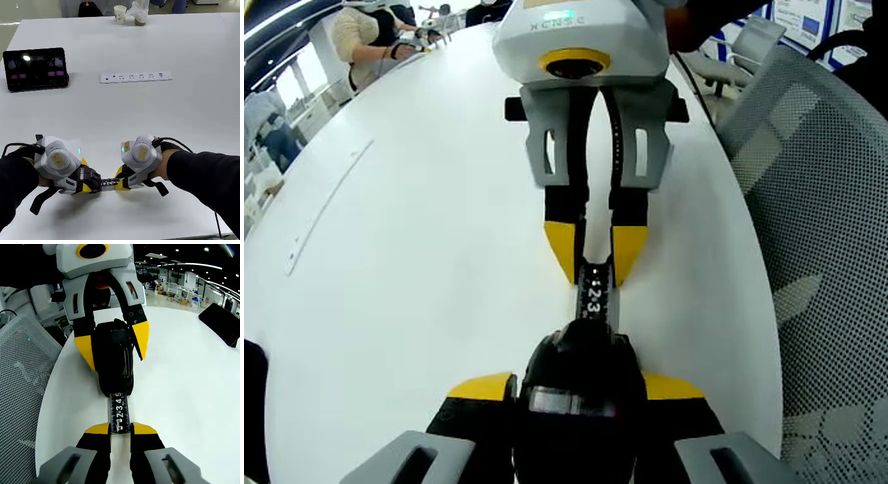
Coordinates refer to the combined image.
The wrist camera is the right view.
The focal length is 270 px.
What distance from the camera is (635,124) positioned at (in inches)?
5.36

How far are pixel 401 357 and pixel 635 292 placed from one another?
188mm

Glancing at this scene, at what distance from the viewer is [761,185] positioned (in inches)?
9.04

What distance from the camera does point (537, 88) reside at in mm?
141

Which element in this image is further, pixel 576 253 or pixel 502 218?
pixel 502 218

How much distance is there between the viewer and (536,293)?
19.1 centimetres

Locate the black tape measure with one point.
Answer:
(576,446)

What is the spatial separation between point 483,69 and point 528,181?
0.462 metres

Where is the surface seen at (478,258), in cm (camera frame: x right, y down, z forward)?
(-7.2, 1.3, 21.5)

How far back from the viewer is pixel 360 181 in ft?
1.056

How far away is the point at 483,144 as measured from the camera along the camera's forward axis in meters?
0.312

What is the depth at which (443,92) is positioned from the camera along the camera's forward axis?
18.38 inches

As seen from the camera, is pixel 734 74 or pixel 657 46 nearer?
pixel 657 46

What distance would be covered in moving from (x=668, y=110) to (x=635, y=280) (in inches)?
4.69

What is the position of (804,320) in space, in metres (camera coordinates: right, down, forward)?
(0.198, 0.064, 0.152)

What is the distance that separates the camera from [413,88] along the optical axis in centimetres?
55.3

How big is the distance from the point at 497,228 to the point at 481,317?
0.080 metres

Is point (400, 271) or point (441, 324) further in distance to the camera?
point (400, 271)
